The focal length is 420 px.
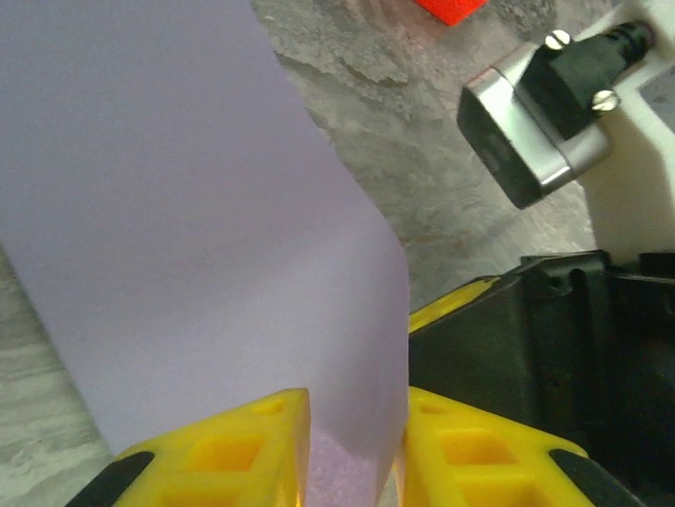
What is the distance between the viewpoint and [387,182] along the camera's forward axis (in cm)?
17.7

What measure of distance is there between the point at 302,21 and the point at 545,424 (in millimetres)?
163

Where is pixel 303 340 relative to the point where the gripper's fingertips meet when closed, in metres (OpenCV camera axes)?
(-0.014, -0.007, 0.041)

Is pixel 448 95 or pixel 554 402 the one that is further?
pixel 448 95

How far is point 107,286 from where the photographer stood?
107mm

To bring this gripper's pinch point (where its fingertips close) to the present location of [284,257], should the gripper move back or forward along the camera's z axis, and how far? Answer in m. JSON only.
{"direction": "forward", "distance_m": 0.045}

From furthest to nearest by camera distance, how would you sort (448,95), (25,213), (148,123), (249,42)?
(448,95) > (249,42) > (148,123) > (25,213)

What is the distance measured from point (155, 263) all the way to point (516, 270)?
102mm

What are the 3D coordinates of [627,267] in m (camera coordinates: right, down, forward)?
(0.083, 0.004, 0.120)

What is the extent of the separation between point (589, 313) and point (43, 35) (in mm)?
159

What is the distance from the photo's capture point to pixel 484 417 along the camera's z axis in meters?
0.074

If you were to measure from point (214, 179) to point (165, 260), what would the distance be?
3.0cm

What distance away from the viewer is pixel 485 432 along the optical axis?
0.227 ft

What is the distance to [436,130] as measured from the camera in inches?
8.01

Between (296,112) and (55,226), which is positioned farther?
(296,112)

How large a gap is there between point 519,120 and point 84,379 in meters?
0.133

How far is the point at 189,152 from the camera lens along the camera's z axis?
4.99 inches

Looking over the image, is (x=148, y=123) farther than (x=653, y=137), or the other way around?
(x=148, y=123)

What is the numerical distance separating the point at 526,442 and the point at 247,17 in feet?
0.511

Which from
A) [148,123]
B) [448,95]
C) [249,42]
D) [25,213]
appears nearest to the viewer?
[25,213]

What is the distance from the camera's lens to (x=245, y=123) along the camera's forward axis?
14.0 centimetres

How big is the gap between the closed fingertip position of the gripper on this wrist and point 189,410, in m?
0.047

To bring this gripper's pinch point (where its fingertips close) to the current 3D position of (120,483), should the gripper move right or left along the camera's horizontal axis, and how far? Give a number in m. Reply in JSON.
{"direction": "left", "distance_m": 0.032}

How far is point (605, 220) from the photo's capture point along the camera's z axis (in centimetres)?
13.3

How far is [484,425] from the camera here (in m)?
0.071

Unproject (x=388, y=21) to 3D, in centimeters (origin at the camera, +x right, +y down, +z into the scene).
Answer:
(2.2, -11.1, 19.6)

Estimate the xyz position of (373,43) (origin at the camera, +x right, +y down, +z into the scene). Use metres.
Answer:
(0.014, -0.095, 0.187)
